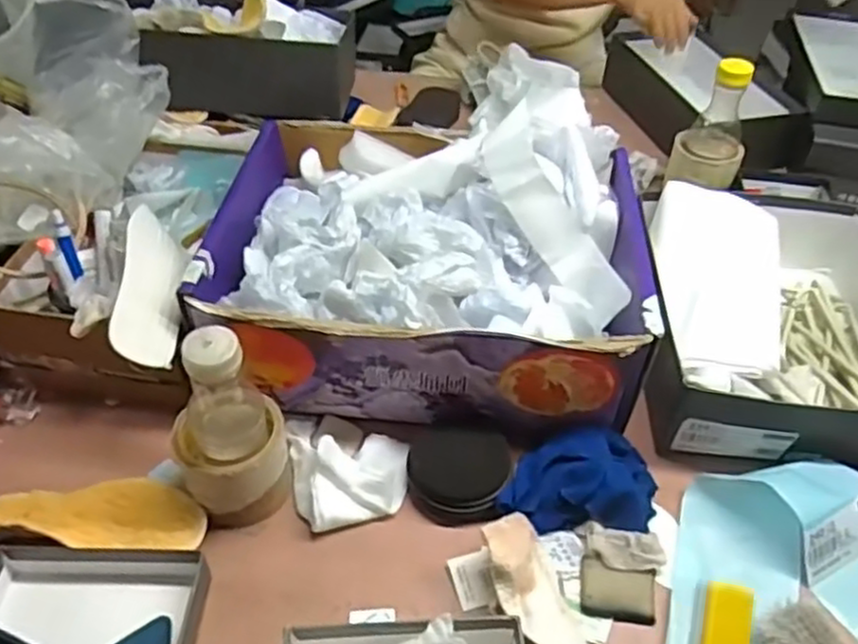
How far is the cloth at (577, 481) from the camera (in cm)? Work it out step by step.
Edge pixels: (501, 490), (656, 489)
Physical size ~ 13.6 cm
Size in the image = sqrt((656 - 501)**2 + (490 - 489)**2) = 155 px
Focal length ~ 730 px
Depth = focal length * physical size / size in the image = 730 * 13.6 / 155 = 64.1 cm
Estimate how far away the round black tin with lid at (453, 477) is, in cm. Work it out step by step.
Edge pixels: (406, 470), (512, 470)
Physical size ~ 9.4 cm
Size in the image = 512 - 406 = 106 px
Depth = focal length * physical size / size in the image = 730 * 9.4 / 106 = 64.7 cm
